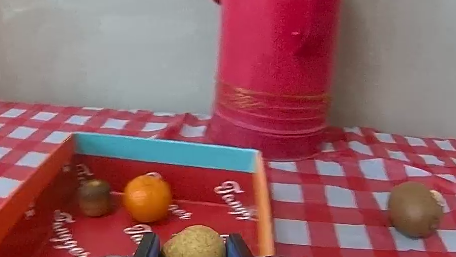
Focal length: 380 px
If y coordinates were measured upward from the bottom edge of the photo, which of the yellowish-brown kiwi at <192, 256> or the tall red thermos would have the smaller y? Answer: the yellowish-brown kiwi
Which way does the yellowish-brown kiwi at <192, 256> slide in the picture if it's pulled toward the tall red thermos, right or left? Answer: right
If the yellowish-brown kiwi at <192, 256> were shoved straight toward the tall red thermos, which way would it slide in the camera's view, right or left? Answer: right
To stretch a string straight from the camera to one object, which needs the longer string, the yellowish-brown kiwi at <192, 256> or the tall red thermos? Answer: the tall red thermos
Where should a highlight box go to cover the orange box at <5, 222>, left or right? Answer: left
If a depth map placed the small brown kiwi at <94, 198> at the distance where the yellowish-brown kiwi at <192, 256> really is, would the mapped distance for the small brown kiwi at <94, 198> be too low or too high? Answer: too low
